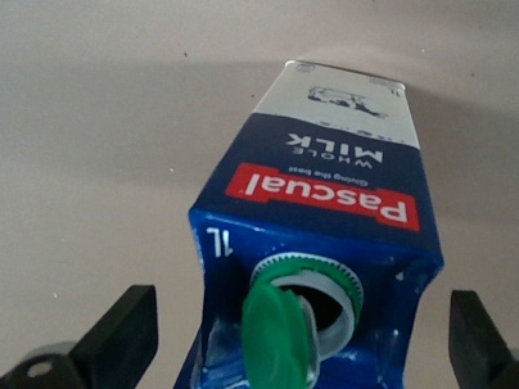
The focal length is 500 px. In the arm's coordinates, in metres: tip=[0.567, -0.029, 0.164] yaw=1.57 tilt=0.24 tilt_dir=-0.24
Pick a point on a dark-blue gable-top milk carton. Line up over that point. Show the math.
Dark-blue gable-top milk carton: pixel (312, 216)
Spot straight below the gripper: (304, 316)
Offset right in the image ≈ 0.006 m
Offset up in the image ≈ 0.047 m
Image right, in the arm's axes = (cos(yaw), sin(yaw)) = (cos(1.57), sin(1.57)) = (0.001, 1.000)
Image up, in the arm's axes = (-sin(yaw), cos(yaw)) = (-1.000, 0.001)
Move = offset right × image right + offset up × image up = 0.006 × (0.001, 1.000) + 0.047 × (-1.000, 0.001) = (-0.047, 0.006) m
New position = tip + move = (0.567, -0.029) + (-0.047, 0.006) = (0.520, -0.023) m
Distance to move = √((-0.047)² + 0.006²) = 0.047 m
Lined up to begin with (within 0.02 m)? 0.047 ≥ 0.02, so no
